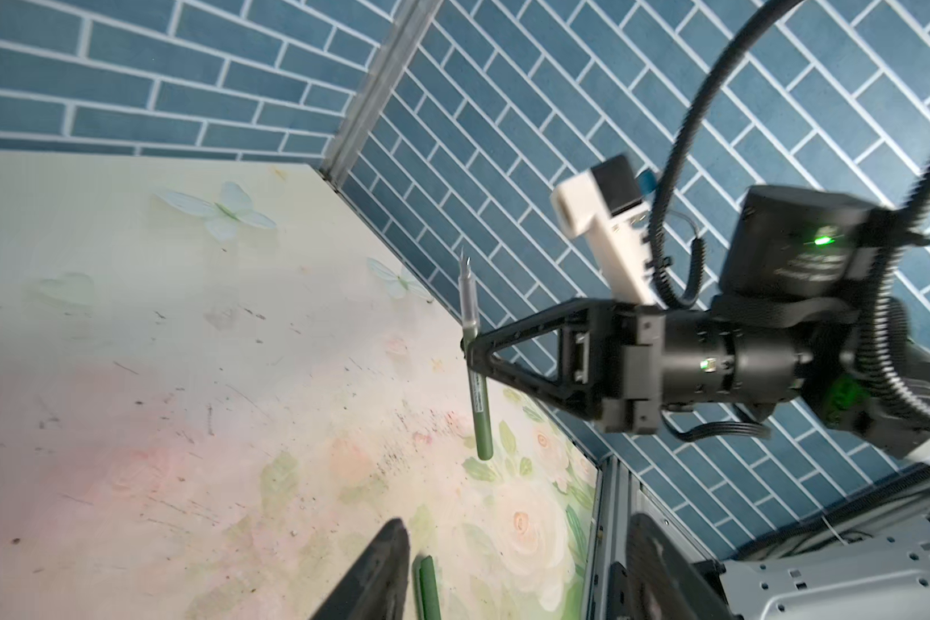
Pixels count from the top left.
The separation between the fingertips and the cap located at (x=426, y=587) measures 31.3 centimeters.
